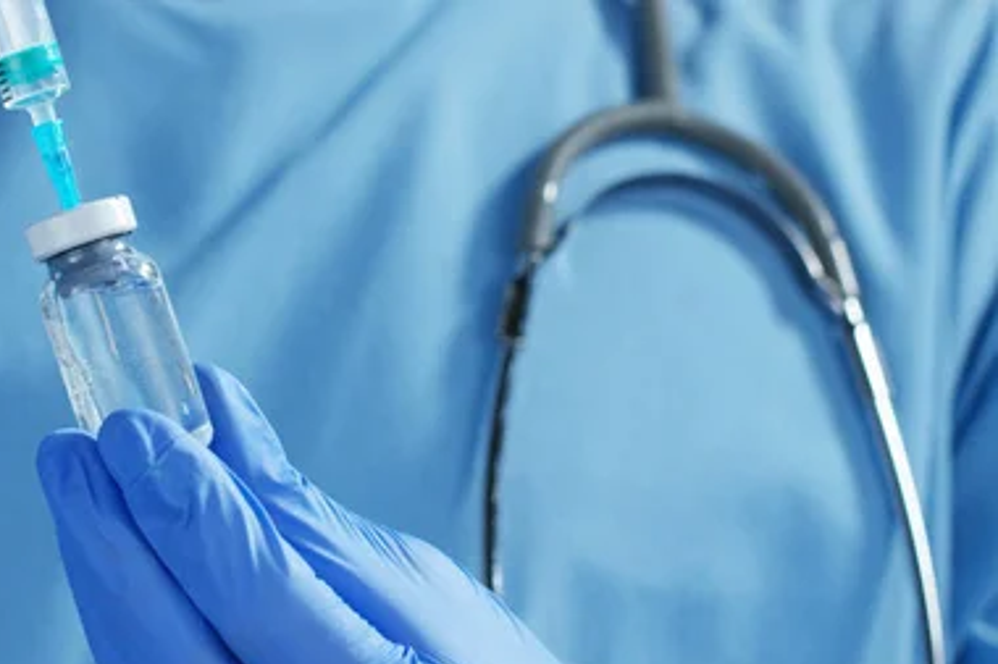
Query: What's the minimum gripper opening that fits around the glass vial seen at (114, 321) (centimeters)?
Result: 2.5 centimeters
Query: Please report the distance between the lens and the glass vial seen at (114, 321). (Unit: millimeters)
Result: 546 millimeters
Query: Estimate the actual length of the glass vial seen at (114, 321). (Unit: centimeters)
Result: 5.2 centimeters
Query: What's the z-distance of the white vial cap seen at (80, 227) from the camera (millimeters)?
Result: 494 millimeters
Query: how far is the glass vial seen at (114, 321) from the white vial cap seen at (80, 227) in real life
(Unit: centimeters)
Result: 5.4 centimeters
